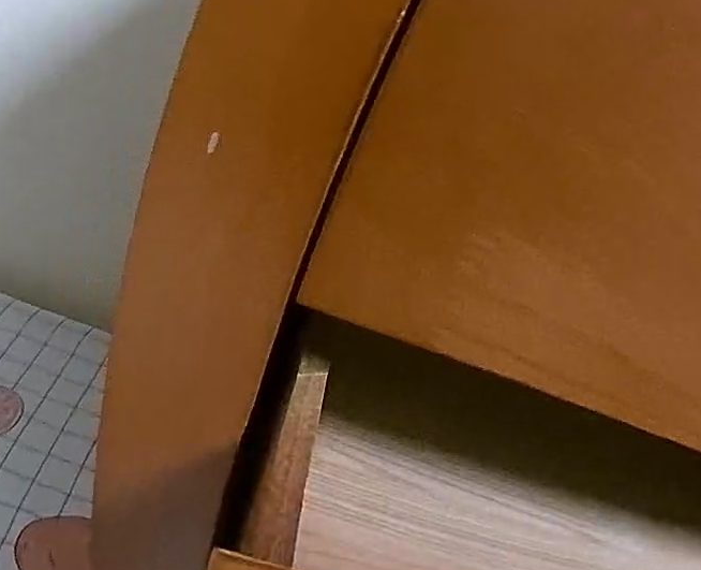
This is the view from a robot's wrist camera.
Prompt: closer to camera: the spot at pixel (333, 201) or the spot at pixel (568, 495)?
Response: The spot at pixel (333, 201).

Prompt: Estimate the true distance between the spot at pixel (541, 509) and the spot at pixel (333, 201). Don't use digits.
Response: Twenty-one centimetres.

Prompt: i need the depth for the spot at pixel (541, 509)
Don't use digits.
Response: Thirty centimetres.

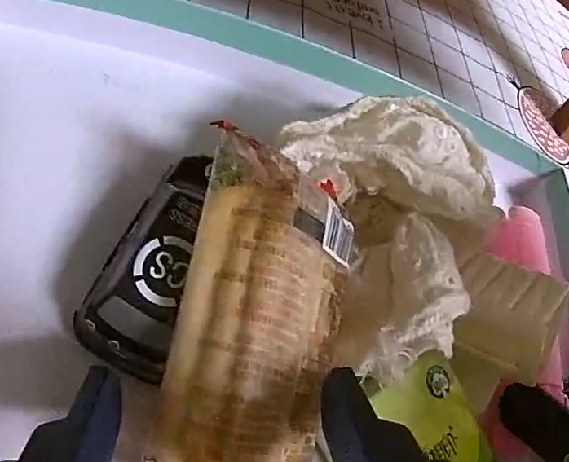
Prompt: closer to camera: the spot at pixel (546, 52) or the spot at pixel (388, 109)?
Response: The spot at pixel (388, 109).

Prompt: Estimate the true distance between the spot at pixel (546, 52) and the spot at pixel (388, 109). Don't use digits.
Response: Thirty-four centimetres.

Prompt: i need the depth for the spot at pixel (297, 264)
Don't use digits.
Response: Twelve centimetres.

